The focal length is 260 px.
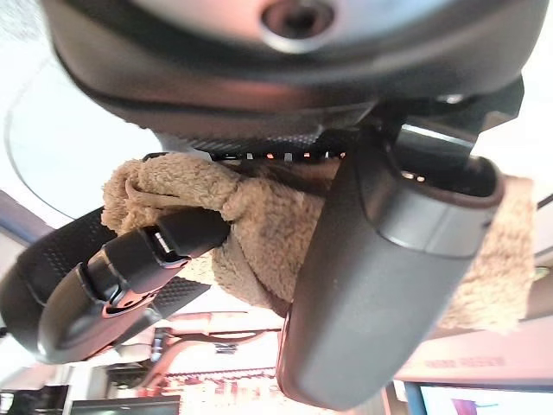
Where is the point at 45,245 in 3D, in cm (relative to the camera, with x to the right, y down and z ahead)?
(-17.6, 1.9, 18.8)

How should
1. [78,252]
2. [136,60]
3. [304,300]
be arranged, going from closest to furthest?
[136,60] < [304,300] < [78,252]

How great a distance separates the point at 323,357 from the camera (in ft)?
0.27

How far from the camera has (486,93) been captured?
0.06m

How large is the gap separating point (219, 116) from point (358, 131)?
3.4 cm

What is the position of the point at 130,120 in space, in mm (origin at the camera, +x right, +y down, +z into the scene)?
(-40, -25, 66)

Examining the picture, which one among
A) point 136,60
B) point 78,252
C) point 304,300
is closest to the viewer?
point 136,60

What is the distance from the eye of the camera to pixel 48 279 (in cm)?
17.6

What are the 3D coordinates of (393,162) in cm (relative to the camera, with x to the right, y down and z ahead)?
(2.3, -1.2, 5.8)

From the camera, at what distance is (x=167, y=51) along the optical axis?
5.1 centimetres

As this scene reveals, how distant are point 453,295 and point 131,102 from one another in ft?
0.30

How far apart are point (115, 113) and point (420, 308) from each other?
0.300 ft

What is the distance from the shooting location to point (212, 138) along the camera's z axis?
0.08 meters

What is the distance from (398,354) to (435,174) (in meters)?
0.05

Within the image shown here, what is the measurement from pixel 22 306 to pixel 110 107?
0.608 ft

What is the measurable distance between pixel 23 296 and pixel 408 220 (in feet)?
0.77

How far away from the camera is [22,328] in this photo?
164 millimetres

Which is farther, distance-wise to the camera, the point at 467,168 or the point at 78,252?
the point at 78,252

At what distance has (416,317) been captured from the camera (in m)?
0.07

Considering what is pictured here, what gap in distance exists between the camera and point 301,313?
0.08 meters

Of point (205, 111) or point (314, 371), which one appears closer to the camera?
point (205, 111)

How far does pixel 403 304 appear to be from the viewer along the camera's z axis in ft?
0.22
